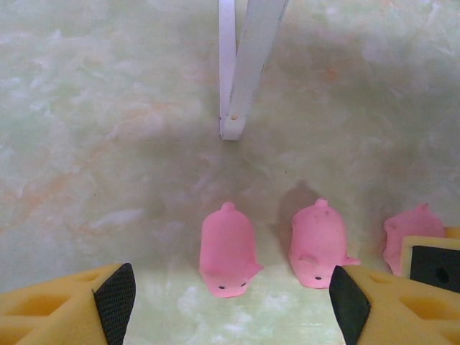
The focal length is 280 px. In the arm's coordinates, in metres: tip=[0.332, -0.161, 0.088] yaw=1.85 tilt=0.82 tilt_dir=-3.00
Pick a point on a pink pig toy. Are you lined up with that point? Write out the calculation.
Pink pig toy: at (228, 265)
Going straight down, the gripper lands at: (219, 259)
Error right in the picture ≈ 0.005 m
Error up in the picture ≈ -0.002 m
Picture right, in the arm's axes = (cos(yaw), sin(yaw)) = (cos(1.85), sin(1.85)) = (-0.276, 0.961)
Picture up, in the arm's axes = (-sin(yaw), cos(yaw)) = (-0.961, -0.276)
Move = error right × picture right + error up × picture up = 0.005 × (-0.276, 0.961) + (-0.002) × (-0.961, -0.276) = (0.001, 0.005) m
Goal = tip + move = (0.332, -0.161) + (0.001, 0.005) = (0.333, -0.156) m
Distance to move = √(0.001² + 0.005²) = 0.005 m
Lined up (within 0.02 m)? 0.005 < 0.02, so yes
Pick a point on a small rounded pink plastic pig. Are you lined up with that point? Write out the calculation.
Small rounded pink plastic pig: at (417, 222)
Going straight down, the gripper lands at: (219, 259)
Error right in the picture ≈ 0.110 m
Error up in the picture ≈ 0.021 m
Picture right, in the arm's axes = (cos(yaw), sin(yaw)) = (cos(1.85), sin(1.85)) = (-0.276, 0.961)
Picture up, in the arm's axes = (-sin(yaw), cos(yaw)) = (-0.961, -0.276)
Move = error right × picture right + error up × picture up = 0.110 × (-0.276, 0.961) + 0.021 × (-0.961, -0.276) = (-0.051, 0.100) m
Goal = tip + move = (0.332, -0.161) + (-0.051, 0.100) = (0.281, -0.061) m
Distance to move = √((-0.051)² + 0.100²) = 0.112 m
Lined up (within 0.02 m)? 0.112 ≥ 0.02, so no
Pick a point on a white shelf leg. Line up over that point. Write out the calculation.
White shelf leg: at (241, 68)
Going straight down, the gripper lands at: (219, 259)
Error right in the picture ≈ 0.001 m
Error up in the picture ≈ 0.073 m
Picture right, in the arm's axes = (cos(yaw), sin(yaw)) = (cos(1.85), sin(1.85)) = (-0.276, 0.961)
Picture up, in the arm's axes = (-sin(yaw), cos(yaw)) = (-0.961, -0.276)
Move = error right × picture right + error up × picture up = 0.001 × (-0.276, 0.961) + 0.073 × (-0.961, -0.276) = (-0.070, -0.019) m
Goal = tip + move = (0.332, -0.161) + (-0.070, -0.019) = (0.262, -0.180) m
Distance to move = √((-0.070)² + (-0.019)²) = 0.073 m
Lined up before the move (within 0.02 m)? 0.073 ≥ 0.02, so no
